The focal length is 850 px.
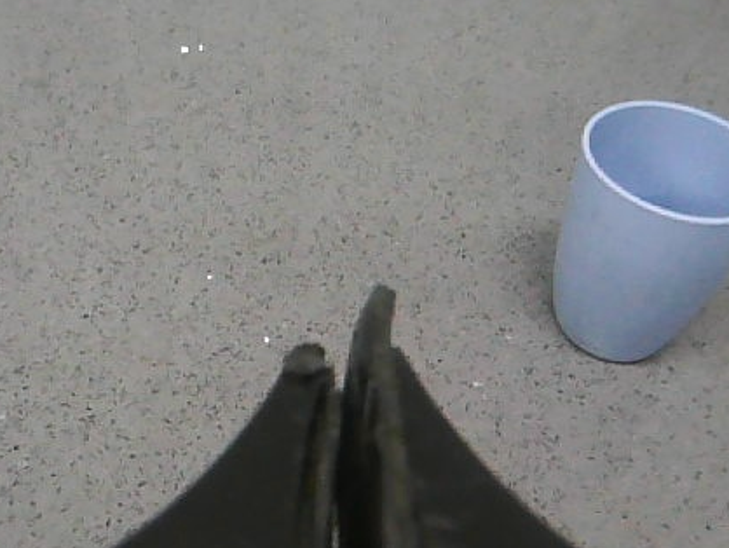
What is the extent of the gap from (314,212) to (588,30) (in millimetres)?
289

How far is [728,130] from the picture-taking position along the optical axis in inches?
14.46

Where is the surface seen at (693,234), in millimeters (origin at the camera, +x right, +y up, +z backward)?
(125, 15, -328)

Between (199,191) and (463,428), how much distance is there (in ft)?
0.65

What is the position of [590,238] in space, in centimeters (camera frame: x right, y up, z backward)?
(9.4, 1.5, -35.8)

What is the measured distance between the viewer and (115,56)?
55.4cm

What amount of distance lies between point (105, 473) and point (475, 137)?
29.4 cm

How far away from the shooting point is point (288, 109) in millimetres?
528

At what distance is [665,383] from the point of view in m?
0.40

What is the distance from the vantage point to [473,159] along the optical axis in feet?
1.66

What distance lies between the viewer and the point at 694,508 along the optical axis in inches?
14.12

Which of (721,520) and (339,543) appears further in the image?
(721,520)

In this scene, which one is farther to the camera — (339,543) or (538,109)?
(538,109)

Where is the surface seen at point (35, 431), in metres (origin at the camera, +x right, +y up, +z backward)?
(-0.135, -0.065, -0.358)

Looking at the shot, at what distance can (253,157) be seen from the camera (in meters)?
0.49

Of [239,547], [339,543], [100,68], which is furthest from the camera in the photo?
[100,68]

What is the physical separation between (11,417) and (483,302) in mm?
221

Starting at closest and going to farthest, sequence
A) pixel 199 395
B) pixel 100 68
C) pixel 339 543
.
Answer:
1. pixel 339 543
2. pixel 199 395
3. pixel 100 68

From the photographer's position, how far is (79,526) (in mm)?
333

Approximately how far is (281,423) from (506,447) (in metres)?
0.29

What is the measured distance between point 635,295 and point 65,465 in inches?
9.57

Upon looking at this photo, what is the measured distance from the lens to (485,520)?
7.6 cm

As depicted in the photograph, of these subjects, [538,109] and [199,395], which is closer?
[199,395]
